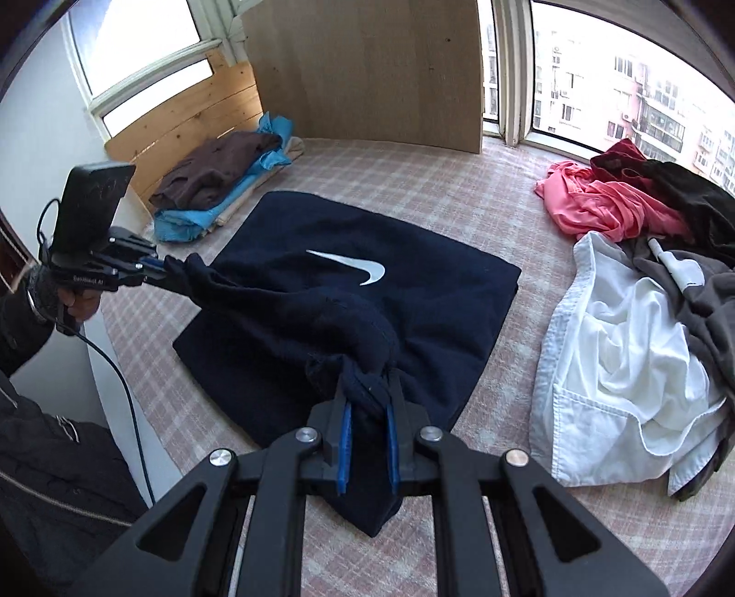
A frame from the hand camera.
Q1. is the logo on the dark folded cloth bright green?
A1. no, the logo on it is white.

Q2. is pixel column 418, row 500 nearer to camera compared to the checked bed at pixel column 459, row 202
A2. yes

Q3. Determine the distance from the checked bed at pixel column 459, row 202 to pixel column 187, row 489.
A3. Somewhere around 395 mm.

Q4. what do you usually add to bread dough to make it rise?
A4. yeast

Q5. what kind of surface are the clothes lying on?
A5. they're on a flat surface covered in pale pinkish checked fabric.

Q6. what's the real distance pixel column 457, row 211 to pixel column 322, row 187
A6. About 225 mm.

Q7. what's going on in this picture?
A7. grippers are handling a dark navy piece of clothing, with more clothes piled on both sides and windows behind.

